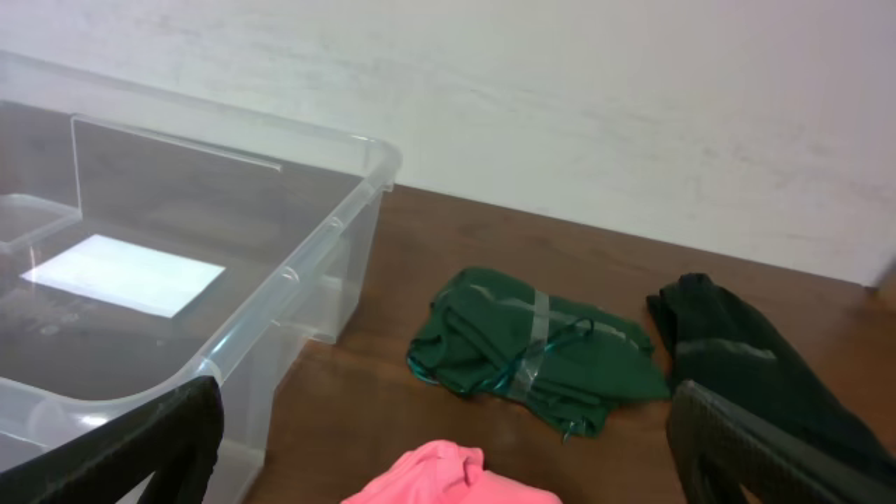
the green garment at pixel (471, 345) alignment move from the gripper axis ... 1.8 centimetres to the right, then 12.0 centimetres down
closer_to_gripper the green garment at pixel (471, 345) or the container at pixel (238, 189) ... the green garment
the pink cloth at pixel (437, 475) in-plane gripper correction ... 0.4 centimetres to the left, then 13.0 centimetres down
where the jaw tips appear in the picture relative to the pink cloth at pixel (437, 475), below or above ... above
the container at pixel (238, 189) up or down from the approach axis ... down
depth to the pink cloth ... 23.2 centimetres
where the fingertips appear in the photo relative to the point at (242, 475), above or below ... above
